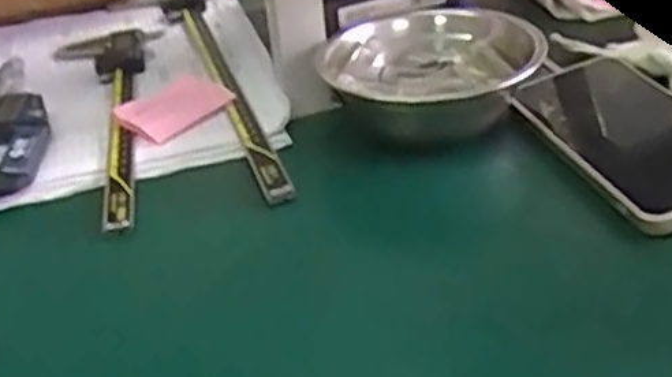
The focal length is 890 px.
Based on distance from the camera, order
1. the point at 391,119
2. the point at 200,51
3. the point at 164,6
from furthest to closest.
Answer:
the point at 164,6 → the point at 200,51 → the point at 391,119

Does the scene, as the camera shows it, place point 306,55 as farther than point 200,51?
No

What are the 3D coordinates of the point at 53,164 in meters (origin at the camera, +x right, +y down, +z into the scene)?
(-0.168, -0.014, 0.527)

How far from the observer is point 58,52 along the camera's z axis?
26.59 inches

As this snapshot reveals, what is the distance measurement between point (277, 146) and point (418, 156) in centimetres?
8.3

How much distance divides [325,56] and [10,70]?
244mm

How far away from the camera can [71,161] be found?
534 millimetres

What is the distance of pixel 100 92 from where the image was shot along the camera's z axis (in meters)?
0.611

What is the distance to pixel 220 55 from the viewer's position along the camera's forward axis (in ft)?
2.088

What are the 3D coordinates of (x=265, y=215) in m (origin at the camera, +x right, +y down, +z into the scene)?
(-0.042, 0.016, 0.533)

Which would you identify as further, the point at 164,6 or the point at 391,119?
the point at 164,6

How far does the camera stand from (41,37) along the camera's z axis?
0.713 metres

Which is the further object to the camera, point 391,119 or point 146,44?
point 146,44

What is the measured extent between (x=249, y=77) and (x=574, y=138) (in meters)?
0.524

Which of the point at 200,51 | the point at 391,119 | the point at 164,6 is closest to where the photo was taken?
the point at 391,119

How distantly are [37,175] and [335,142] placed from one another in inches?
6.95

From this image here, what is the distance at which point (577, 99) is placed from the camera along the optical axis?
990 mm

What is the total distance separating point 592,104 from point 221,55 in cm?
50.5

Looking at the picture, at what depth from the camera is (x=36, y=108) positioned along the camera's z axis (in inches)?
22.14

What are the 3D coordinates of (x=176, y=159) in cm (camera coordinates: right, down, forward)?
(-9.5, -1.7, 52.8)

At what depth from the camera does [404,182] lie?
0.524 meters

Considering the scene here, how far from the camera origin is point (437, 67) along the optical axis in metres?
0.513
